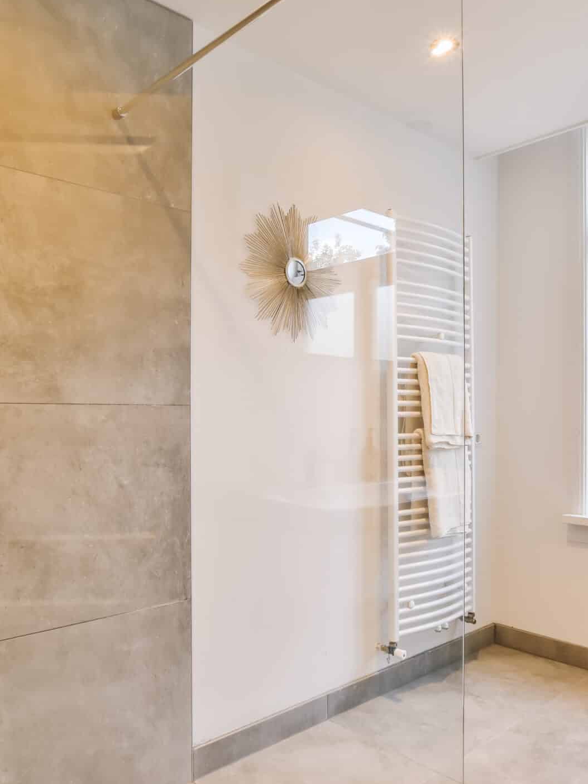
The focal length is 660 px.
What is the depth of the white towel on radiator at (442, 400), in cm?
178.5
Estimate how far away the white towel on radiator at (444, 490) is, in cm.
183.1
